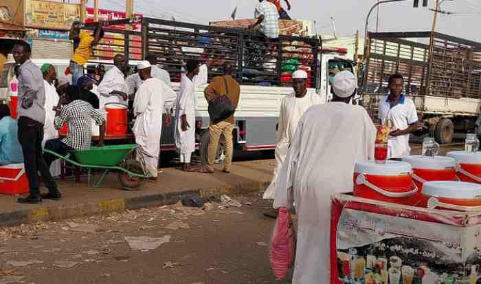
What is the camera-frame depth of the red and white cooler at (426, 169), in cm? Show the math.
Opposite edges: (402, 160), (454, 160)
Physical size across the line of sight: about 28.4 cm
Size in pixels = 454 - 402 = 52 px
Focal length: about 590 px
Depth = focal length * physical size / size in pixels = 590 * 28.4 / 52 = 322.2 cm
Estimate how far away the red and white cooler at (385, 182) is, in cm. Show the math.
Opposite edges: (353, 181), (418, 188)
Physical size across the line of sight: about 33.3 cm
Size in pixels = sqrt((418 - 353)^2 + (188 - 181)^2) = 65 px
Depth = focal length * physical size / size in pixels = 590 * 33.3 / 65 = 302.3 cm
